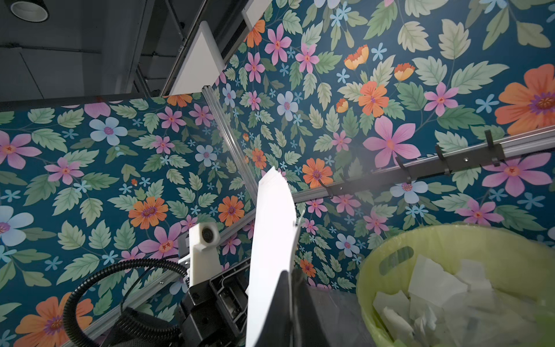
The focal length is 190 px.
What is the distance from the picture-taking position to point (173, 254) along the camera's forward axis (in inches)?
25.32

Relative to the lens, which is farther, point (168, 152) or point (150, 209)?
point (168, 152)

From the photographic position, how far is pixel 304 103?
598mm

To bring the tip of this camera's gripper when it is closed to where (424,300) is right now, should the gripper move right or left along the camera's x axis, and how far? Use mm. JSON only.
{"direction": "right", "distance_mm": 268}

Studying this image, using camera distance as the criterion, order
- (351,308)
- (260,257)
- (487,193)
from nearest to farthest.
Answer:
(260,257)
(487,193)
(351,308)

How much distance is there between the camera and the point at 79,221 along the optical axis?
1.686ft

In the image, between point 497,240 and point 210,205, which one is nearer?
point 497,240

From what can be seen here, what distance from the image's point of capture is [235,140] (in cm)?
85.8

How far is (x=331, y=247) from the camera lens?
0.756 metres

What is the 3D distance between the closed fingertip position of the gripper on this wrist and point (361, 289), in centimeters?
32.4

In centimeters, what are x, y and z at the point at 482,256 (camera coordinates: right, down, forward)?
(34.9, 14.6, 34.6)

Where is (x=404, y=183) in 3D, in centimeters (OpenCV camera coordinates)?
(31.2, 3.6, 51.4)

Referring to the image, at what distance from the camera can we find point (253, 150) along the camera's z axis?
81.1 cm

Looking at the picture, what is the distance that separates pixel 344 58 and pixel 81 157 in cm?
76.0

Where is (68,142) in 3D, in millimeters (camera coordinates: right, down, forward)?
(-602, -67, 535)

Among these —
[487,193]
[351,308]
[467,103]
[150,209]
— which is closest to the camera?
[467,103]

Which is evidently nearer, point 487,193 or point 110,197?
point 487,193

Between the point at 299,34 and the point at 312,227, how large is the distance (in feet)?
2.037

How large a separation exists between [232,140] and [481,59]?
783mm

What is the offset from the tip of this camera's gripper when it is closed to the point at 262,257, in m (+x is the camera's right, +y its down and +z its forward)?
(-0.014, -0.004, 0.016)

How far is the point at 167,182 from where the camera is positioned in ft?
2.226

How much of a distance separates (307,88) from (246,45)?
267mm

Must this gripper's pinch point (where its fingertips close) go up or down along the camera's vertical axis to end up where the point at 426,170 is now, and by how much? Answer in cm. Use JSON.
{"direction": "up", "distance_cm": 4.7}

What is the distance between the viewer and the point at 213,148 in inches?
32.51

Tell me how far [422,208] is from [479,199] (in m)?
0.114

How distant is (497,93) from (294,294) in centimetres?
50.4

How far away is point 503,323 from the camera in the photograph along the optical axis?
0.302 m
